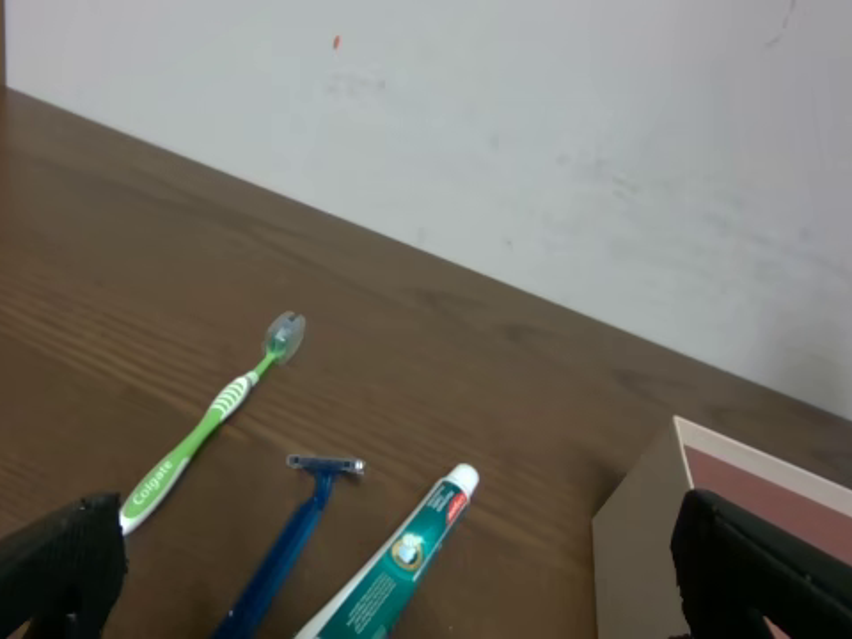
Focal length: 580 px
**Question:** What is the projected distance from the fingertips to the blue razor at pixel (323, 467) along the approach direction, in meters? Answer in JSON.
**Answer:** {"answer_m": 0.185}

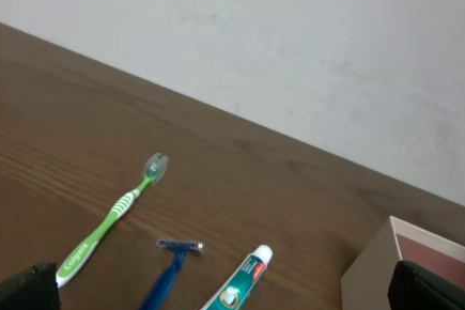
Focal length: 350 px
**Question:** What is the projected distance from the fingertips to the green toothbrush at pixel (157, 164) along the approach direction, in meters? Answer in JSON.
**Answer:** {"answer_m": 0.284}

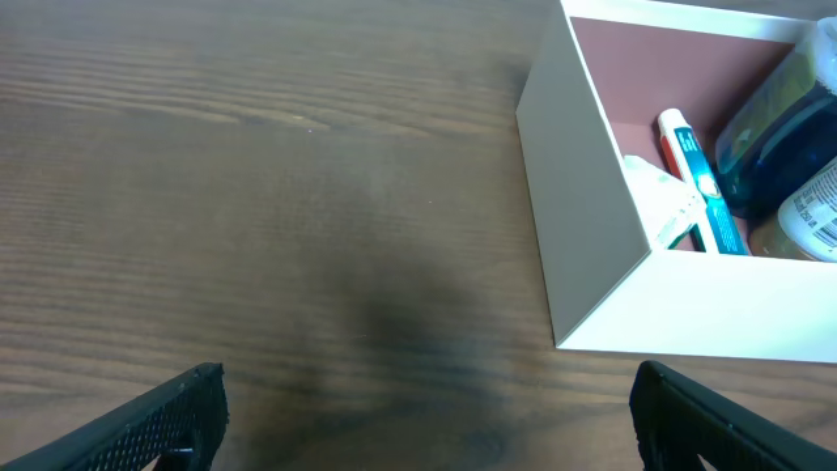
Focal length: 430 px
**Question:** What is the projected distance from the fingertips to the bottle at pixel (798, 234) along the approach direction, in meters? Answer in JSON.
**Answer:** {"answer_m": 0.143}

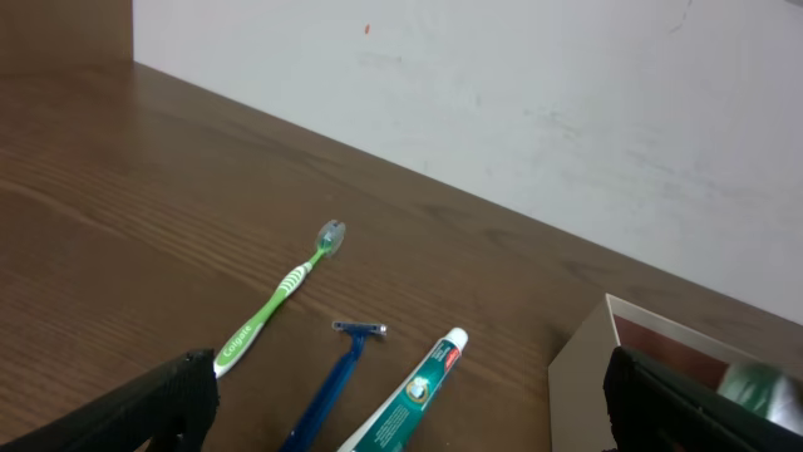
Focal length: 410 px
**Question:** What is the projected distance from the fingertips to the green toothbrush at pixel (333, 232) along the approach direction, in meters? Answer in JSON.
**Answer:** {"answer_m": 0.283}

